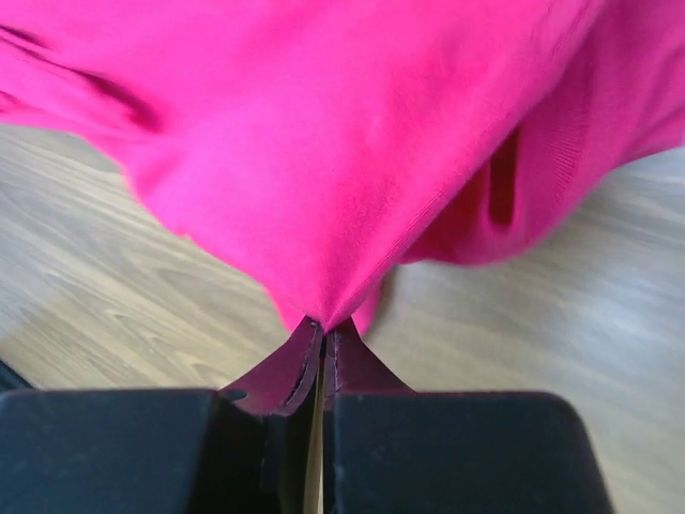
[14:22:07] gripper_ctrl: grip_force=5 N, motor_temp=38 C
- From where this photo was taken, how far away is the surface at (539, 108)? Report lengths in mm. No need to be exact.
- 145 millimeters
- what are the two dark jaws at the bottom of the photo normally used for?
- gripping and picking things up
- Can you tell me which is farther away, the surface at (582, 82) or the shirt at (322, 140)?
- the shirt at (322, 140)
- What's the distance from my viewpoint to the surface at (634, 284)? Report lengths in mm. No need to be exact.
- 163 millimeters
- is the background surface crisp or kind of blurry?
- kind of blurry
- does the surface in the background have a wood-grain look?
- yes, it has a wood-grain pattern.
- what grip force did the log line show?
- 5 N
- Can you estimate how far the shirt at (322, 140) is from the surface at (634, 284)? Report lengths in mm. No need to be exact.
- 135 millimeters
